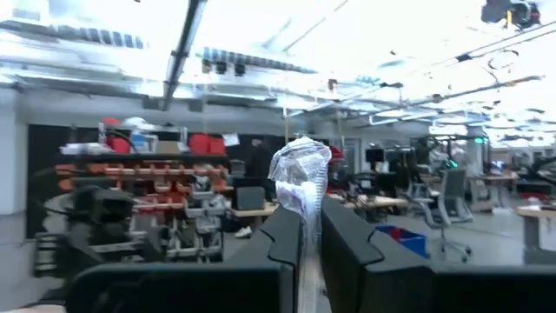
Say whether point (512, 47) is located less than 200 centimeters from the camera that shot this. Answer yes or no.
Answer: no
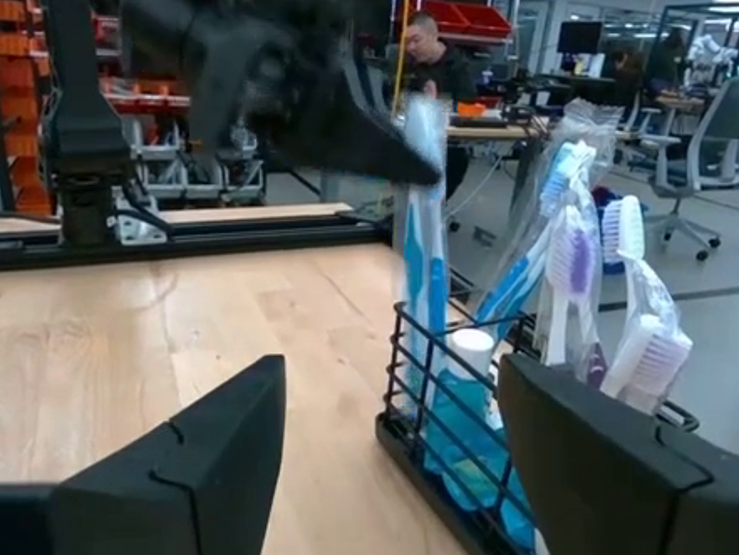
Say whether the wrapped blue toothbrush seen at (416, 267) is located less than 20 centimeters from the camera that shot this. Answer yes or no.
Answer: no
